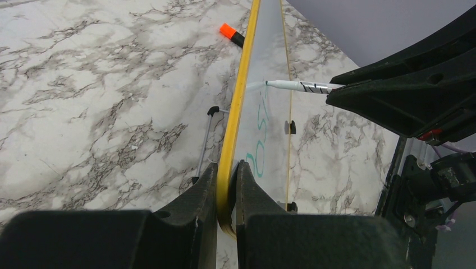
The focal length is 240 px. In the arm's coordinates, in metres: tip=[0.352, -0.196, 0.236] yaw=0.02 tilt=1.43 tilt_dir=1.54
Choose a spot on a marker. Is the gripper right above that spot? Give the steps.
Marker: pixel (301, 86)
Going straight down, the gripper lands at: (228, 168)
Error right in the picture ≈ 0.073 m
Error up in the picture ≈ 0.098 m
Picture right, in the arm's axes = (cos(yaw), sin(yaw)) = (cos(0.02), sin(0.02)) = (1.000, 0.020)
Picture up, in the arm's axes = (-sin(yaw), cos(yaw)) = (-0.020, 1.000)
Move = error right × picture right + error up × picture up = 0.073 × (1.000, 0.020) + 0.098 × (-0.020, 1.000) = (0.071, 0.099) m
New position = tip + move = (0.352, -0.196) + (0.071, 0.099) = (0.423, -0.097) m
Length of the move = √(0.071² + 0.099²) = 0.122 m
Lined up (within 0.02 m)? 0.122 ≥ 0.02, so no
